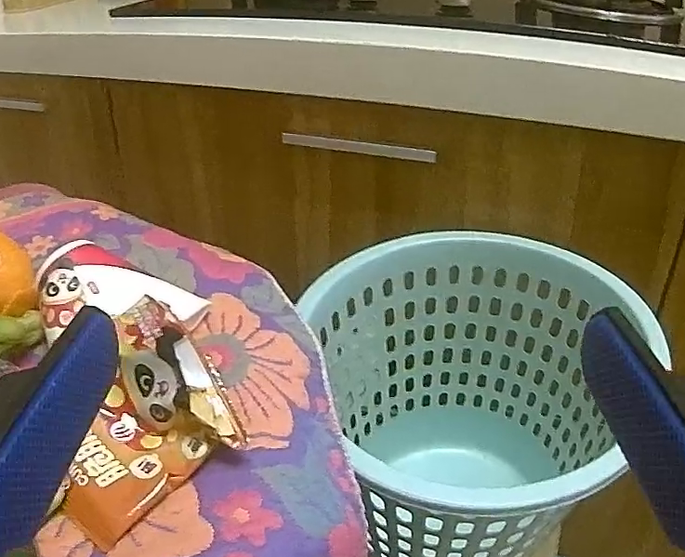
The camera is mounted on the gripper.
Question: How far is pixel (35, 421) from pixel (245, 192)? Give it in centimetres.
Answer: 51.0

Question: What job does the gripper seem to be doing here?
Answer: It may be clearing the used packaging off the cloth and into the empty bin, though nothing is being held yet.

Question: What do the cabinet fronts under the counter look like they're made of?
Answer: They look like brown wood or a wood-grain laminate.

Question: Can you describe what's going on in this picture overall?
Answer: Two blue gripper fingers reach into a kitchen scene, with a pale-blue basket full of holes on the right and a colourful floral cloth on the left. On the cloth are a crumpled orange snack packet with a panda face, a white and red item, and part of an orange round object. Behind them are brown cabinets with metal handles under a light countertop.

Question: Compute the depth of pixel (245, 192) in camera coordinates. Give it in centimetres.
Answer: 57.7

